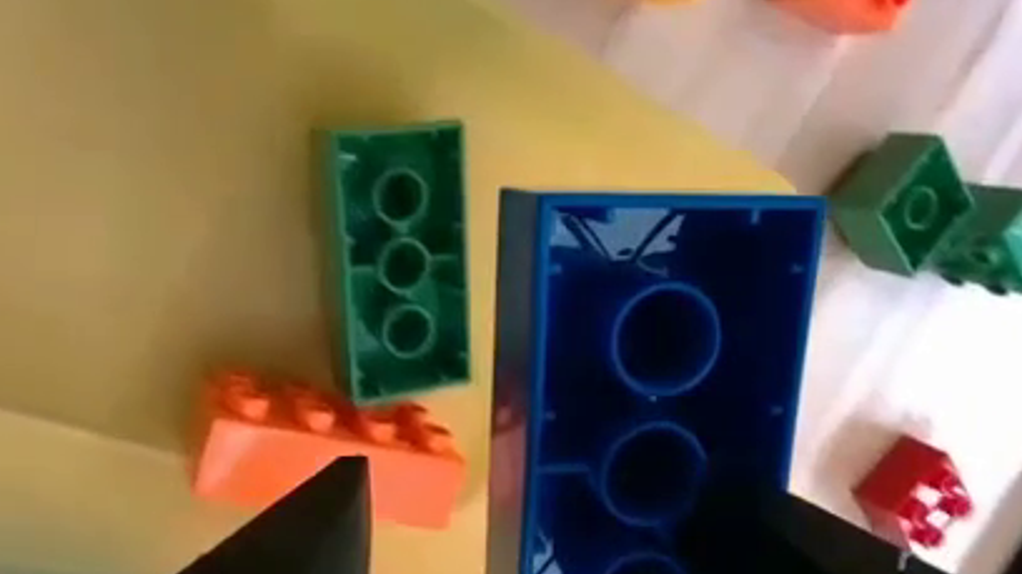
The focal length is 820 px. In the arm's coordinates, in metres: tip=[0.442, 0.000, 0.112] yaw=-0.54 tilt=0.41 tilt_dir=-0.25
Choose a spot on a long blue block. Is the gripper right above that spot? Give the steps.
Long blue block: at (650, 452)
Going straight down, the gripper lands at: (513, 506)
Gap right in the image ≈ 0.010 m
Gap up in the image ≈ 0.012 m
Image right, in the arm's axes = (cos(yaw), sin(yaw)) = (cos(-0.54), sin(-0.54)) = (0.858, -0.514)
Image up, in the arm's axes = (-sin(yaw), cos(yaw)) = (0.514, 0.858)
Move = gap right · image right + gap up · image up = 0.010 · (0.858, -0.514) + 0.012 · (0.514, 0.858) = (0.015, 0.005) m
Goal = tip + move = (0.442, 0.000) + (0.015, 0.005) = (0.457, 0.005) m
Length of the move = √(0.015² + 0.005²) = 0.016 m
Lined up (within 0.02 m)? 0.016 < 0.02, so yes
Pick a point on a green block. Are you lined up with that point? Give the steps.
Green block: at (399, 259)
Going straight down, the gripper lands at: (513, 506)
Gap right in the image ≈ 0.018 m (measured parallel to the ground, though from here the point appears left of the landing spot)
Gap up in the image ≈ 0.022 m
Image right, in the arm's axes = (cos(yaw), sin(yaw)) = (cos(-0.54), sin(-0.54)) = (0.858, -0.514)
Image up, in the arm's axes = (-sin(yaw), cos(yaw)) = (0.514, 0.858)
Move = gap right · image right + gap up · image up = 0.018 · (0.858, -0.514) + 0.022 · (0.514, 0.858) = (0.027, 0.010) m
Goal = tip + move = (0.442, 0.000) + (0.027, 0.010) = (0.469, 0.010) m
Length of the move = √(0.027² + 0.010²) = 0.029 m
Lined up (within 0.02 m)? 0.029 ≥ 0.02, so no
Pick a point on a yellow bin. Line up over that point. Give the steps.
Yellow bin: at (13, 216)
Going straight down, the gripper lands at: (513, 506)
Gap right in the image ≈ -0.064 m
Gap up in the image ≈ 0.034 m
Image right, in the arm's axes = (cos(yaw), sin(yaw)) = (cos(-0.54), sin(-0.54)) = (0.858, -0.514)
Image up, in the arm's axes = (-sin(yaw), cos(yaw)) = (0.514, 0.858)
Move = gap right · image right + gap up · image up = -0.064 · (0.858, -0.514) + 0.034 · (0.514, 0.858) = (-0.037, 0.062) m
Goal = tip + move = (0.442, 0.000) + (-0.037, 0.062) = (0.405, 0.062) m
Length of the move = √((-0.037)² + 0.062²) = 0.072 m
Lined up before moving (within 0.02 m)? 0.072 ≥ 0.02, so no
